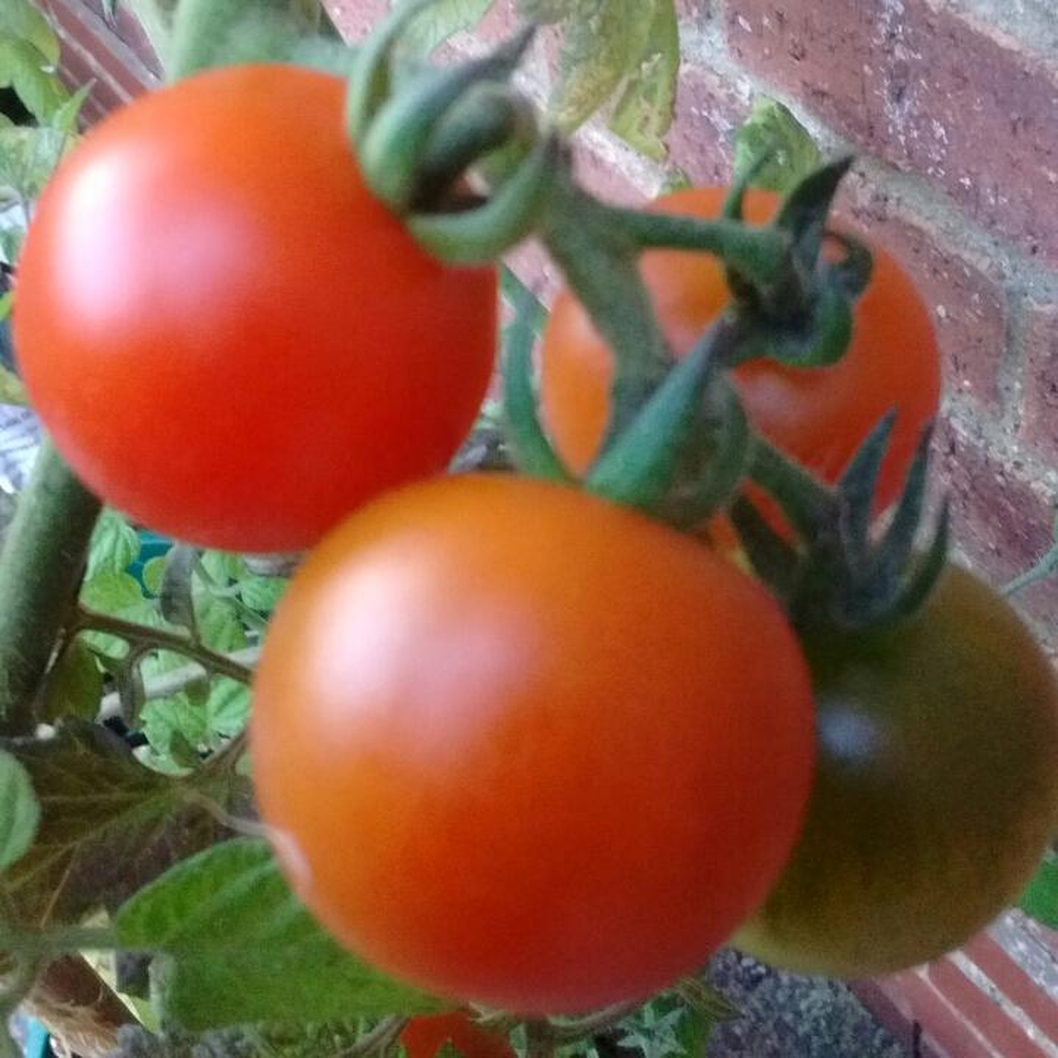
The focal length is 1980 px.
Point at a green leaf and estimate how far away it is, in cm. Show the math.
Location: (250, 948)
Edge pixels: (132, 898), (438, 1010)
Size in pixels = √((438 − 132)² + (1010 − 898)²) = 326 px
Actual size ≈ 2.7 cm
Depth = focal length × actual size / size in pixels = 1980 × 2.7 / 326 = 16.4 cm
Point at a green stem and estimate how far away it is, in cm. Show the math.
Location: (609, 293)
Edge pixels: (562, 172), (647, 398)
Size in pixels = √((647 − 562)² + (398 − 172)²) = 241 px
Actual size ≈ 1.6 cm
Depth = focal length × actual size / size in pixels = 1980 × 1.6 / 241 = 13.1 cm
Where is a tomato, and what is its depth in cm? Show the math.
Location: (529, 744)
Edge pixels: (265, 647), (789, 841)
Size in pixels = √((789 − 265)² + (841 − 647)²) = 559 px
Actual size ≈ 3.4 cm
Depth = focal length × actual size / size in pixels = 1980 × 3.4 / 559 = 12.0 cm
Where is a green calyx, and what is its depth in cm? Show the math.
Location: (842, 540)
Edge pixels: (739, 498), (930, 587)
Size in pixels = √((930 − 739)² + (587 − 498)²) = 211 px
Actual size ≈ 1.5 cm
Depth = focal length × actual size / size in pixels = 1980 × 1.5 / 211 = 14.1 cm
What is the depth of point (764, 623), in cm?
12.5
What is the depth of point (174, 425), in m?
0.13
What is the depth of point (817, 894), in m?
0.15
